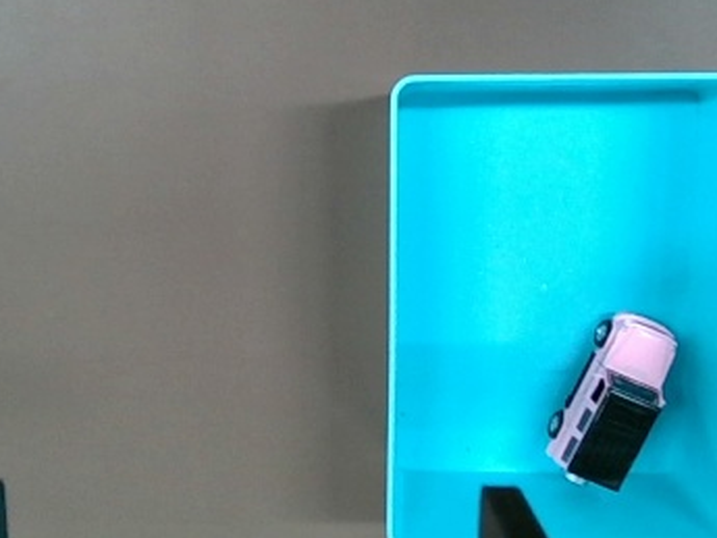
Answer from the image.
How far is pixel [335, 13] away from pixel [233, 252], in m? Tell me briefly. Roughly 0.200m.
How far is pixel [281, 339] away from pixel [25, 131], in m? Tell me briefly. Roughly 0.260m.
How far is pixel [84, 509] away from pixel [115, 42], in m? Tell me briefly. Roughly 0.386m.
